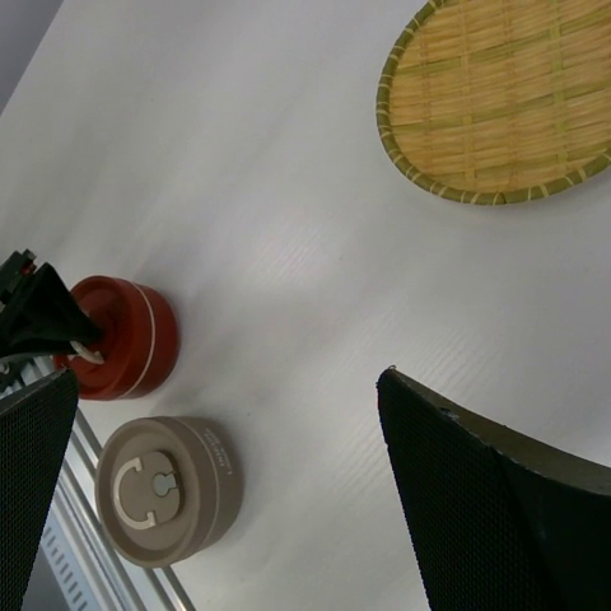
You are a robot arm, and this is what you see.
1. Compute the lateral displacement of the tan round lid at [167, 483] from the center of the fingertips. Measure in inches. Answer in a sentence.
The left-right offset of the tan round lid at [167, 483] with respect to the end effector is 2.0 in to the left.
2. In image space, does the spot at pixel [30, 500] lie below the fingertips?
Yes.
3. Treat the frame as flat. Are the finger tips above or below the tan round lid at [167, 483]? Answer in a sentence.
The finger tips appear above the tan round lid at [167, 483] in the frame.
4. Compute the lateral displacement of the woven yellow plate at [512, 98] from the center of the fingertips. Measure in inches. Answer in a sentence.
The left-right offset of the woven yellow plate at [512, 98] with respect to the end effector is 7.5 in to the right.
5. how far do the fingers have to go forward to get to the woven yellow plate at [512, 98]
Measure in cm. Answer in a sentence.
Depth-wise, along the approach, the woven yellow plate at [512, 98] lies in front of the fingers by 24.4 cm.
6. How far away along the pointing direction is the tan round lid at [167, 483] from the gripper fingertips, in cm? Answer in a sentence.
The tan round lid at [167, 483] lies ahead of the gripper tips, along the gripper axis, by 6.5 cm.
